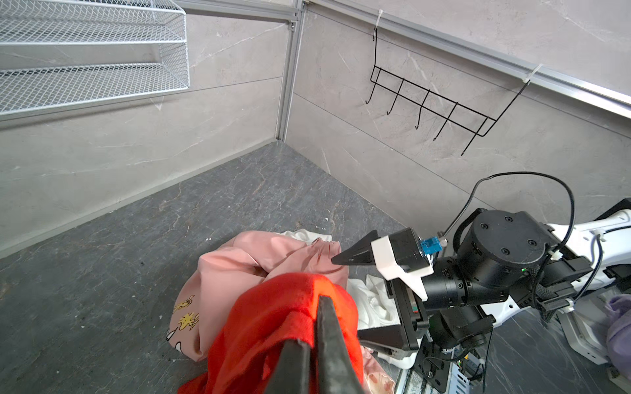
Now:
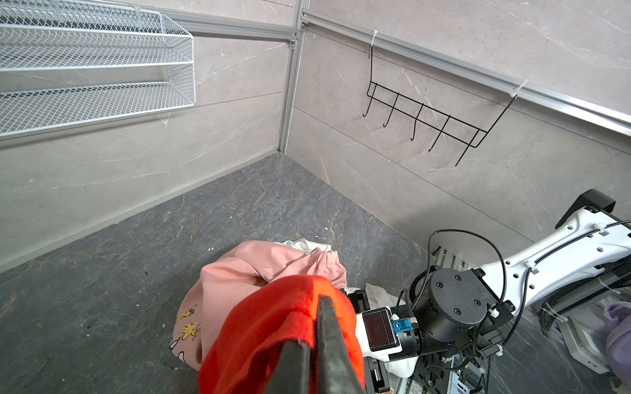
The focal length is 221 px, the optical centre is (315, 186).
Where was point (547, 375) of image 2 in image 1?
[546, 366]
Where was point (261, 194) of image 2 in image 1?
[260, 183]
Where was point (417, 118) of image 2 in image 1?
[422, 105]
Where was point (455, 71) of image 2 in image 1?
[465, 54]
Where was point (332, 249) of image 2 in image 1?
[333, 240]
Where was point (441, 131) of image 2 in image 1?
[447, 119]
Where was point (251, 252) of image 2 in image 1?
[250, 242]
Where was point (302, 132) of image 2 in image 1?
[302, 120]
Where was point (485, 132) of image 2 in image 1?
[494, 120]
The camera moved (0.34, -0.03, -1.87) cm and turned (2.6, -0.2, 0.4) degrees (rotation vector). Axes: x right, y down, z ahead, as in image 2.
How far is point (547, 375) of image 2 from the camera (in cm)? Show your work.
Same point in image 1: (546, 366)
Lens distortion: small, but non-square pixels can throw off triangulation
Depth by eye ≈ 51.7 cm
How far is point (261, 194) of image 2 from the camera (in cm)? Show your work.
Same point in image 1: (260, 183)
Lens distortion: small
Corrected for the turn = (260, 183) rotated by (-2.6, 0.2, -0.4) degrees = (261, 193)
Parallax in y = 193 − 194 = -1 px, too small to triangulate
Depth by eye ≈ 74.2 cm
